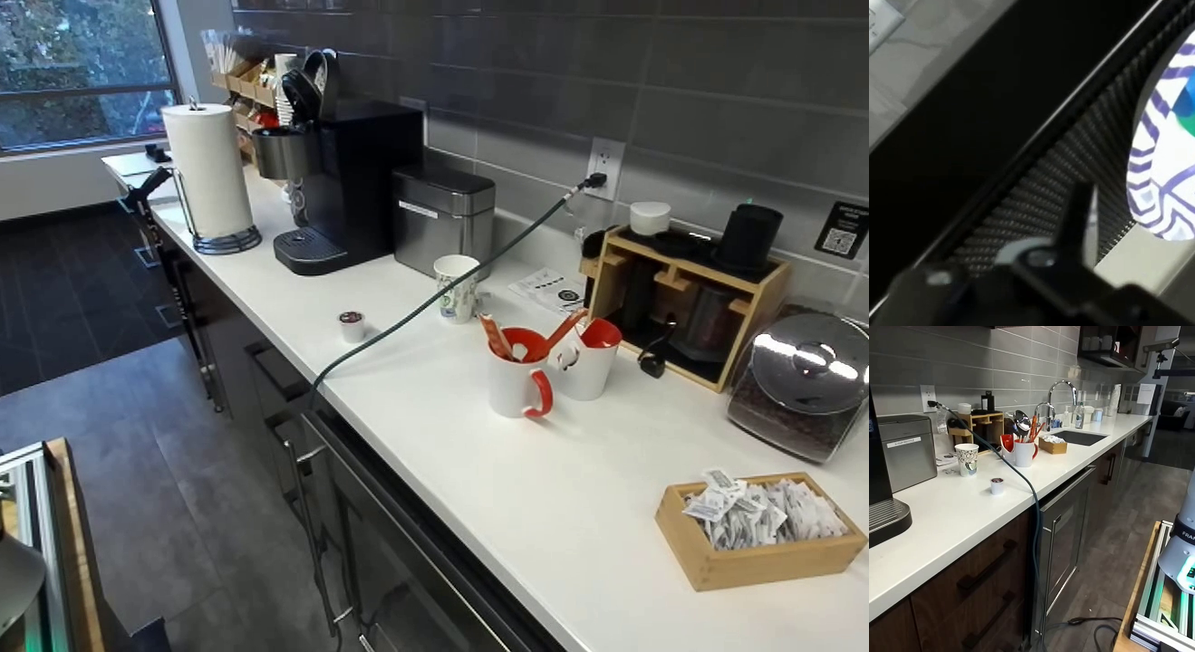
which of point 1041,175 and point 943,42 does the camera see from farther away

point 943,42

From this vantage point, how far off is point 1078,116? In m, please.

0.237

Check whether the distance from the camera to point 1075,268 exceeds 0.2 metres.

nope

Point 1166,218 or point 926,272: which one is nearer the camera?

point 926,272

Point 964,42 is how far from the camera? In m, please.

0.631

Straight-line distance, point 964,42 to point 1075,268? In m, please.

0.545

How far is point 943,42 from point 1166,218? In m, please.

0.416

